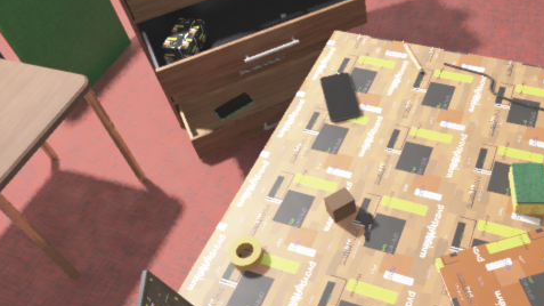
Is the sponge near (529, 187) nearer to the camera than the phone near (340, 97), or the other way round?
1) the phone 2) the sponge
2)
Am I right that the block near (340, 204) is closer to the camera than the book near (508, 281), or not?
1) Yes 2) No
2)
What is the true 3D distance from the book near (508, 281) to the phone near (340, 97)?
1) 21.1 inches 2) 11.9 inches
1)
